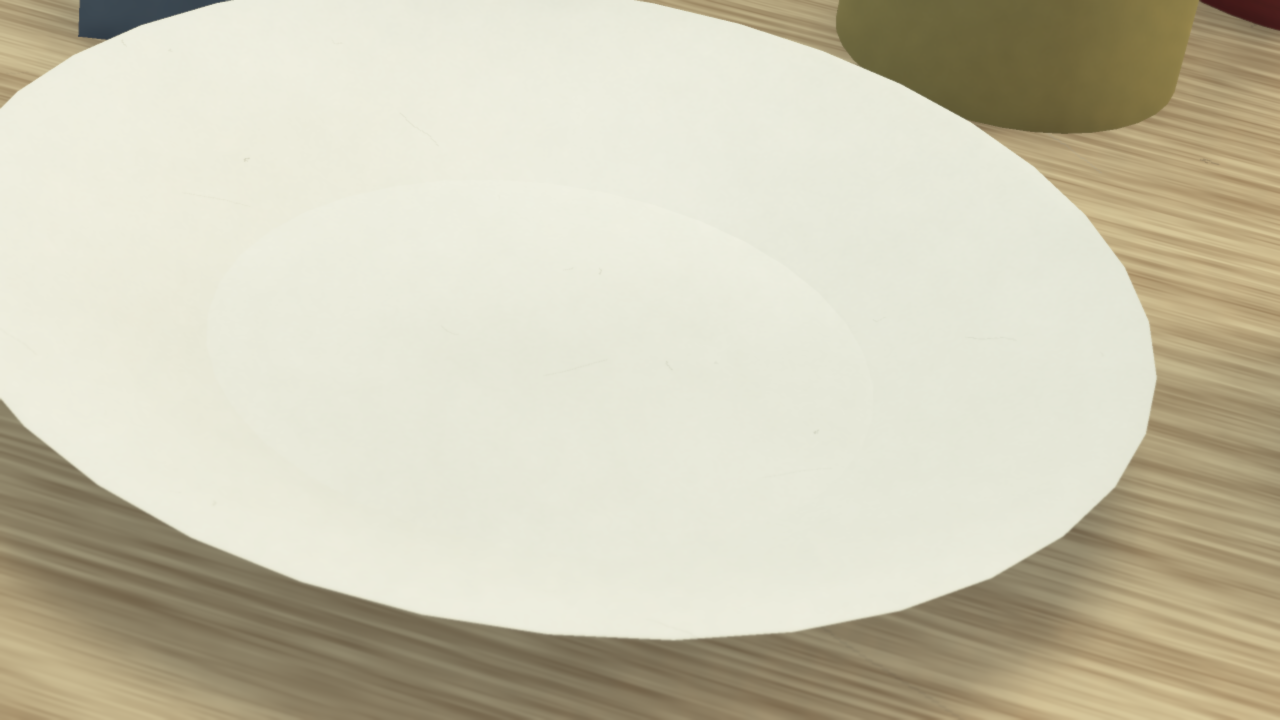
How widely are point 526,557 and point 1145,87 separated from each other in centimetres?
17.8

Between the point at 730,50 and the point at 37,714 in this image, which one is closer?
the point at 37,714

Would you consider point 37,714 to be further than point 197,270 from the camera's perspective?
No

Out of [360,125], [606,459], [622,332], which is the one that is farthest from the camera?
[360,125]

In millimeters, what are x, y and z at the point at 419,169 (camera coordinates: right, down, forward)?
(-33, -28, 436)

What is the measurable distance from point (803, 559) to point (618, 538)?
2.5 centimetres

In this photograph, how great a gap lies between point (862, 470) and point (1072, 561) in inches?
1.18

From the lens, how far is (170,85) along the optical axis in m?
0.426

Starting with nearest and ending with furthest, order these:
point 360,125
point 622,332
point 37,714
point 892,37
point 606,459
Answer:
point 37,714
point 606,459
point 622,332
point 360,125
point 892,37

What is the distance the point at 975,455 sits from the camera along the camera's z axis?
14.98 inches

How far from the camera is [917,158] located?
0.438 m

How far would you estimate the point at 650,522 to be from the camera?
0.371m

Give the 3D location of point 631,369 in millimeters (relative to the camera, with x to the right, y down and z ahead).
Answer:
(-1, 1, 401)

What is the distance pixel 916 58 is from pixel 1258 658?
0.482 feet

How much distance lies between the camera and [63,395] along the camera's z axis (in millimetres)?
355

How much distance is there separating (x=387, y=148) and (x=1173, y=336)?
120mm

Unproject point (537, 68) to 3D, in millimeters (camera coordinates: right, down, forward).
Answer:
(-16, -45, 451)

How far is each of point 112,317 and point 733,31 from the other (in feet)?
0.398

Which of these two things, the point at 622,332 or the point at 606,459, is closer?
the point at 606,459

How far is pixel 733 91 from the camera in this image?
0.451 metres

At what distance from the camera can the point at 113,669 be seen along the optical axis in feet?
1.114

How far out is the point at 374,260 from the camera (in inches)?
16.34

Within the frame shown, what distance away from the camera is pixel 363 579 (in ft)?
1.081
